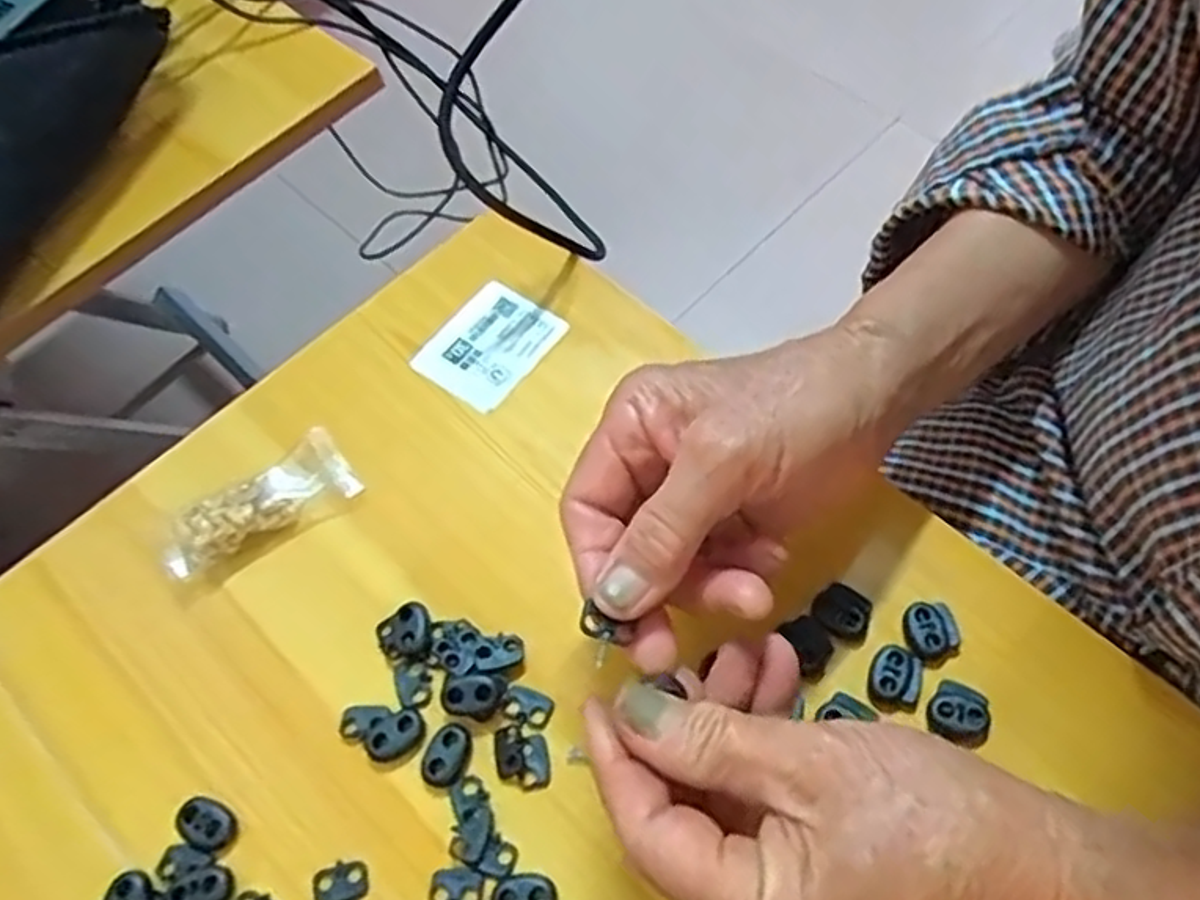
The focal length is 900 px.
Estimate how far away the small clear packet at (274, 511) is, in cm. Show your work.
Opposite edges: (164, 568), (344, 455)
True size ~ 8.8 cm
Size in pixels = sqrt((344 - 164)**2 + (568 - 455)**2) = 213 px
Distance = focal length * true size / size in pixels = 900 * 8.8 / 213 = 37.2 cm
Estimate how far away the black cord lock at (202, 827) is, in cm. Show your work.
Opposite edges: (174, 824), (237, 824)
True size ~ 2.2 cm
Size in pixels = 237 - 174 = 63 px
Distance = focal length * true size / size in pixels = 900 * 2.2 / 63 = 31.4 cm
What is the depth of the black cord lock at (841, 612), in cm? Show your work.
Opposite edges: (814, 598), (866, 634)
True size ~ 2.4 cm
Size in pixels = sqrt((866 - 814)**2 + (634 - 598)**2) = 63 px
Distance = focal length * true size / size in pixels = 900 * 2.4 / 63 = 34.3 cm
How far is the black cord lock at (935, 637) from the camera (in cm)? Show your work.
Opposite edges: (931, 602), (931, 665)
True size ~ 2.4 cm
Size in pixels = 665 - 602 = 63 px
Distance = focal length * true size / size in pixels = 900 * 2.4 / 63 = 34.3 cm
